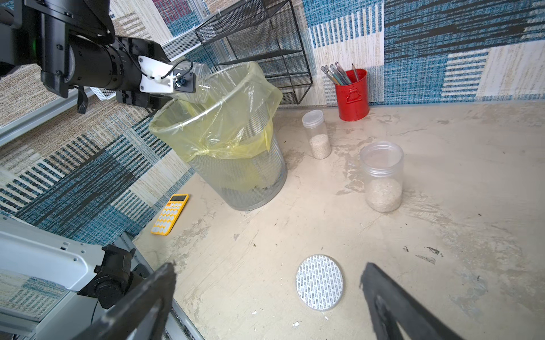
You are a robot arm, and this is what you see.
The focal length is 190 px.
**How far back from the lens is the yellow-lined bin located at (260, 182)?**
approximately 47.7 centimeters

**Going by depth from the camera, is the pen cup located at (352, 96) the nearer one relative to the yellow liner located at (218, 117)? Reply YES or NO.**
NO

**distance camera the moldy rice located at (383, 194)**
approximately 34.7 centimeters

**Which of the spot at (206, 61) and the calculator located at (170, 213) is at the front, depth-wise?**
the calculator located at (170, 213)

